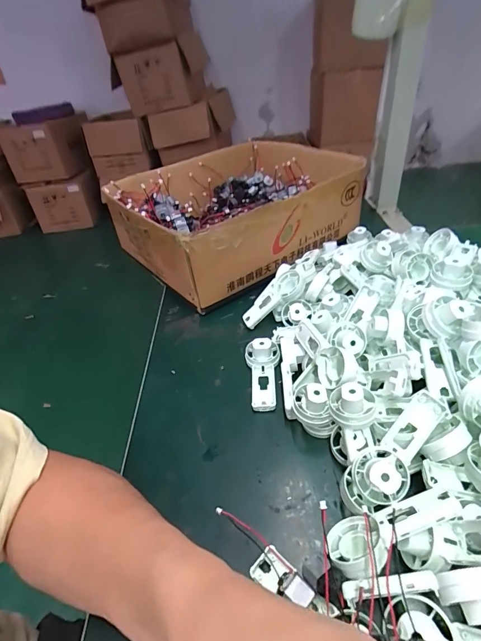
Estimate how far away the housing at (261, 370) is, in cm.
39.5
